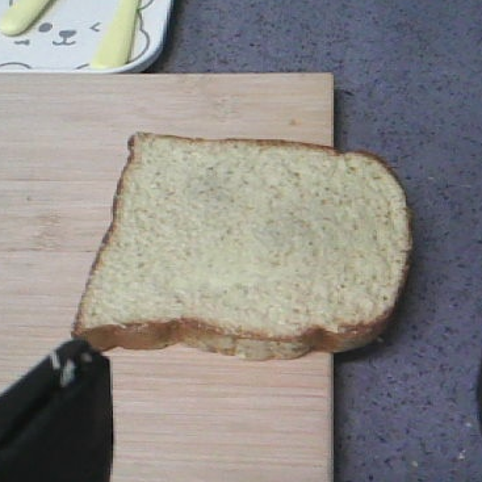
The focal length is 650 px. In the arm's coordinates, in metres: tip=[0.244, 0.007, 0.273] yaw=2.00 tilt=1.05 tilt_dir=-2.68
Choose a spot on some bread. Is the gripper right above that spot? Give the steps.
Bread: at (252, 246)
Spot straight below the gripper: below the picture
Offset right in the picture ≈ -0.023 m
Offset up in the picture ≈ 0.121 m
Picture right, in the arm's axes = (cos(yaw), sin(yaw)) = (cos(2.00), sin(2.00)) = (-0.416, 0.909)
Picture up, in the arm's axes = (-sin(yaw), cos(yaw)) = (-0.909, -0.416)
Move = offset right × picture right + offset up × picture up = -0.023 × (-0.416, 0.909) + 0.121 × (-0.909, -0.416) = (-0.100, -0.071) m
Target = tip + move = (0.244, 0.007) + (-0.100, -0.071) = (0.144, -0.064) m
Length of the move = √((-0.100)² + (-0.071)²) = 0.123 m
Lined up (within 0.02 m)? 0.123 ≥ 0.02, so no
